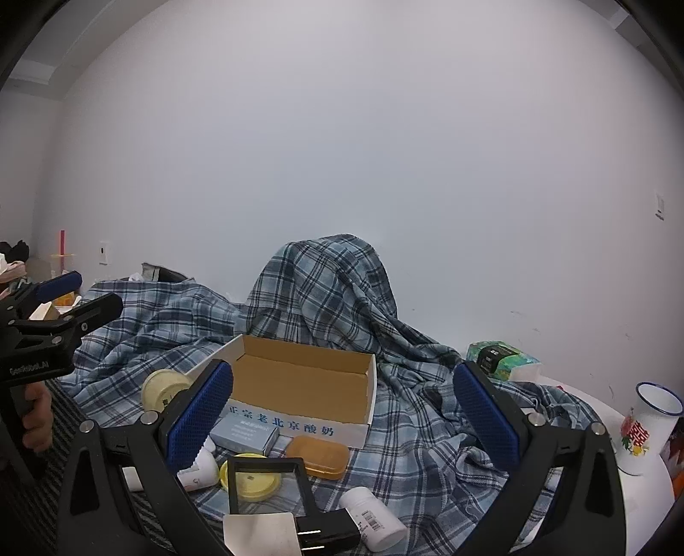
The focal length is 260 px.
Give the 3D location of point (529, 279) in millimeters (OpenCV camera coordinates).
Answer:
(442, -15, 503)

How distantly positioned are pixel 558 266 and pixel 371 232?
1.577 feet

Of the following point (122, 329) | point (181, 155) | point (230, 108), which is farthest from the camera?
point (181, 155)

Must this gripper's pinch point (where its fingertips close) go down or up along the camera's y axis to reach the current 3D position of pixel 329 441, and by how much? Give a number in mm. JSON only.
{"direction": "down", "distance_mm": 136}

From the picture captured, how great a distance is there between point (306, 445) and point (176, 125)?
0.912 metres

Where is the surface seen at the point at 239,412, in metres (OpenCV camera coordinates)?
(-0.118, 0.147, 0.265)

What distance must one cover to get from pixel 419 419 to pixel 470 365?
27.2 centimetres

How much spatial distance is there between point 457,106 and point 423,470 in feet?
2.270

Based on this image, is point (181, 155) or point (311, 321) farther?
point (181, 155)

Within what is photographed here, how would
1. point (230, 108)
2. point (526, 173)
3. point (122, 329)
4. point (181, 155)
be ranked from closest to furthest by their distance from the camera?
point (122, 329), point (526, 173), point (230, 108), point (181, 155)

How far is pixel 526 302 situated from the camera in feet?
1.677

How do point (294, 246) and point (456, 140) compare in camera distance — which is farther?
point (456, 140)

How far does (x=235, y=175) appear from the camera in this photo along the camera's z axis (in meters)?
0.591

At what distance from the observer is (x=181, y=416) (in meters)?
0.062

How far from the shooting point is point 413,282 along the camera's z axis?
554mm

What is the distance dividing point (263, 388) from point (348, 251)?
0.257 m

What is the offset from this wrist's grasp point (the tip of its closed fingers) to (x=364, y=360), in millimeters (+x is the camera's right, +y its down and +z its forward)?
(37, 88, 294)

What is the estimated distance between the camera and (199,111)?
58.2 centimetres

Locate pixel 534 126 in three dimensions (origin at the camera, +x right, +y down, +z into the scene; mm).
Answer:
(490, -403, 435)

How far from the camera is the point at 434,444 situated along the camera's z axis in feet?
0.850

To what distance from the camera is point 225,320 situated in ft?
1.579

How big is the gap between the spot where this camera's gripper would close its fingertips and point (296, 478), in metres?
0.160

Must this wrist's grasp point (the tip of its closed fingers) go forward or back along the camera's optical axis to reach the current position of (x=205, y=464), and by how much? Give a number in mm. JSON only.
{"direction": "forward", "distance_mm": 32}

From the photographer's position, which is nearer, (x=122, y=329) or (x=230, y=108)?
(x=122, y=329)

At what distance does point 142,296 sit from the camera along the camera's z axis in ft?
1.410

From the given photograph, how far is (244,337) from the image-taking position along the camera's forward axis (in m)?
0.448

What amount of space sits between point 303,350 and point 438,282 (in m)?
0.318
